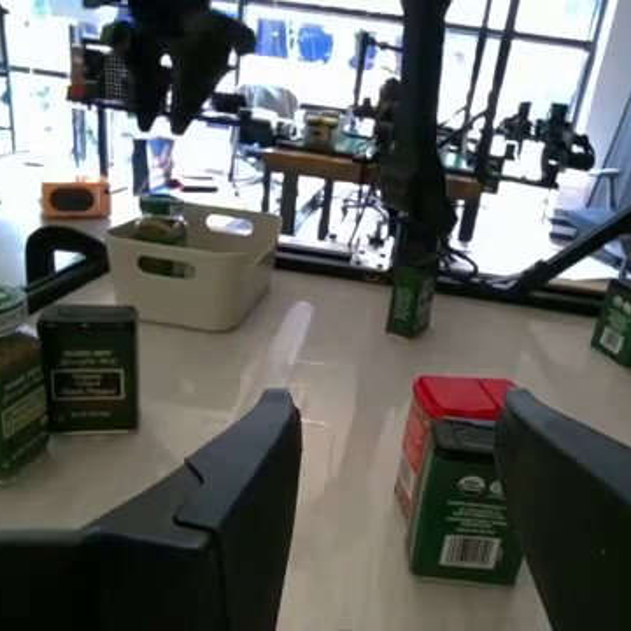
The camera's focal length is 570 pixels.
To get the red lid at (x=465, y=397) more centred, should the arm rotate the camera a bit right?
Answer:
yes
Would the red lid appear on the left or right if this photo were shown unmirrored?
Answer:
right
